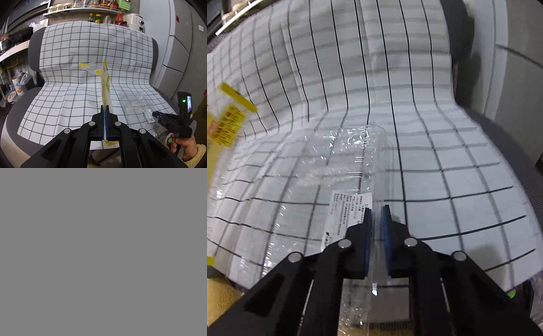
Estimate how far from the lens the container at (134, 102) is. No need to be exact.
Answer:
33 cm.
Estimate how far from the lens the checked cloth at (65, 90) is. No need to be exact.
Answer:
35 cm.
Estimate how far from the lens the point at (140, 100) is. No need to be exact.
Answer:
34 cm.
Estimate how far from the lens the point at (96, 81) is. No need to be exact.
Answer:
44 cm.
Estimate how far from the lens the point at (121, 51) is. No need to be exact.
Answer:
39 cm.
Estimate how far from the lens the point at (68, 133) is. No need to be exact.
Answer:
6 cm.
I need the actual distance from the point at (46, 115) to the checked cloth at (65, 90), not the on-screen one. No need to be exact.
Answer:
16 cm.
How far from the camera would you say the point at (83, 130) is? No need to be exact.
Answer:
7 cm.
